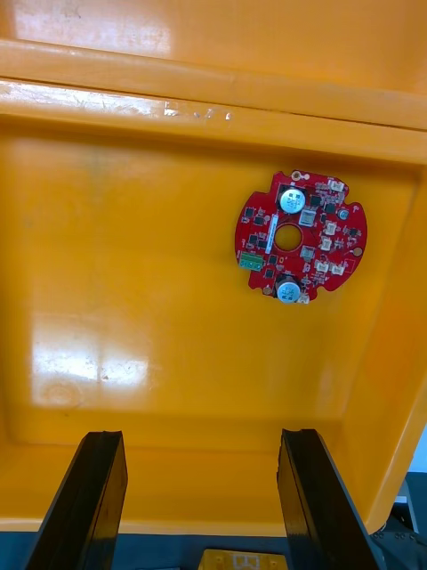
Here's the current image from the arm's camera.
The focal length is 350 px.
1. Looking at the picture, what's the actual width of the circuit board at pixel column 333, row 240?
0.091 m
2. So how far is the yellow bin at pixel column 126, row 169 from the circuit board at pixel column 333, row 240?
0.149 m
